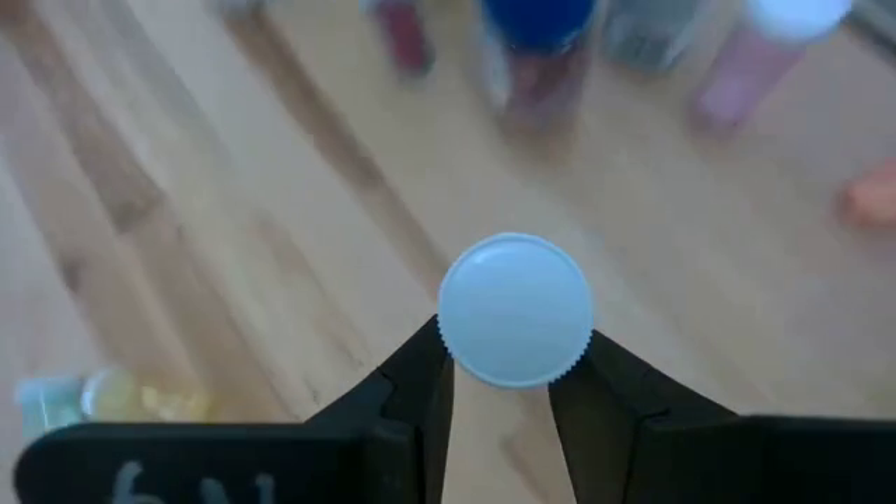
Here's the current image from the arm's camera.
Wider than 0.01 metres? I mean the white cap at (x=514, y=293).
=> Yes
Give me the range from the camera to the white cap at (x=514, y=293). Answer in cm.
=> 7.6
